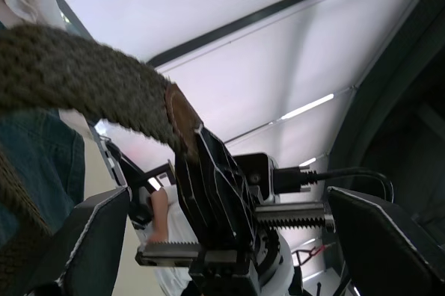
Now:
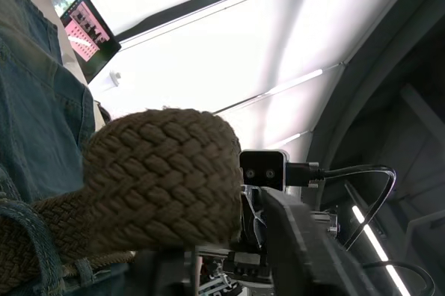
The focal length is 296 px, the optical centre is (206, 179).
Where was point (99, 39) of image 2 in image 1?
hidden
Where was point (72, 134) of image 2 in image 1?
[60, 180]
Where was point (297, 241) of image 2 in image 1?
on the gripper
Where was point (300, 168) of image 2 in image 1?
moved
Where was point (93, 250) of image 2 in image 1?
on the gripper
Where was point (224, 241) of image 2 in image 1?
on the gripper
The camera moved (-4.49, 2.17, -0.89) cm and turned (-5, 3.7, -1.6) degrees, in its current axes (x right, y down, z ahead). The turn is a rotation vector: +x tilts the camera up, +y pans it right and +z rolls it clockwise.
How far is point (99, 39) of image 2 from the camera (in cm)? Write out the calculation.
In image 1: hidden, so can't triangulate
Estimated depth ≈ 104.3 cm
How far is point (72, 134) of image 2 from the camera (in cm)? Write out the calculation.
In image 1: (60, 180)
Lens distortion: small
Corrected for the turn = (60, 180) rotated by (5, -3.7, 1.6) degrees = (35, 149)
Disparity in x = 35 − 72 = -37 px
Pixels from centre = 35 − 206 = -171 px
Depth = (focal length × move right − pixels from centre × move ahead) / disparity = (296 × (-4.49) − (-171) × (-0.89)) / (-37) = (-1329.04 − 152.19) / (-37) = -1481.23 / (-37) = 40.0 cm
